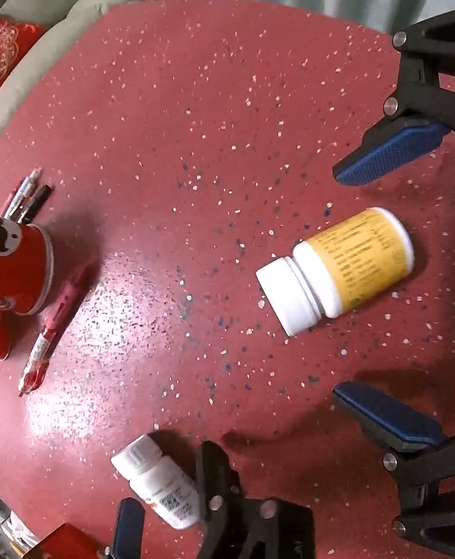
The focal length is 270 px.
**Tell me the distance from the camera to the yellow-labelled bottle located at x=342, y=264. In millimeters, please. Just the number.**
98

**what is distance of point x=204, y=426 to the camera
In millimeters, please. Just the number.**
139

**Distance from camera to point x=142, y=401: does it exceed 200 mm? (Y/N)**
N.

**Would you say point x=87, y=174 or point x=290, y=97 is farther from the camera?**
point x=87, y=174

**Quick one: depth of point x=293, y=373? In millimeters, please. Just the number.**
131

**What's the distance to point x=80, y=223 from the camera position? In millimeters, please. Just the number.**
167

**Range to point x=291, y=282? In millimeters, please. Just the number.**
102

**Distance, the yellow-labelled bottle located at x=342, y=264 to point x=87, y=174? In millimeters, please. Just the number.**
183

